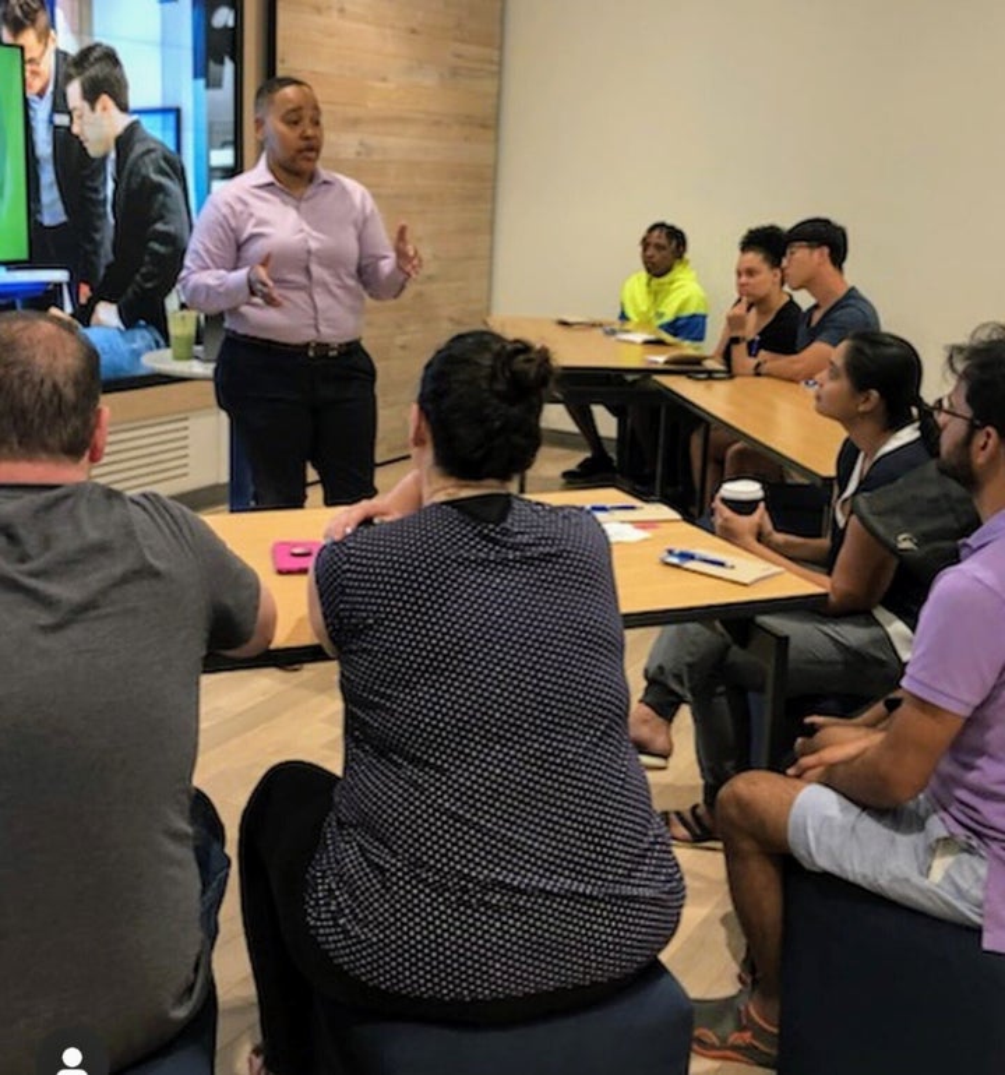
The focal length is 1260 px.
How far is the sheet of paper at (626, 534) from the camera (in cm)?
244.7
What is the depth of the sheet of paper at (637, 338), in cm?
537.9
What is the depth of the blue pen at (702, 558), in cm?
230.1
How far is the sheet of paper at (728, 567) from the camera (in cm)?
226.4
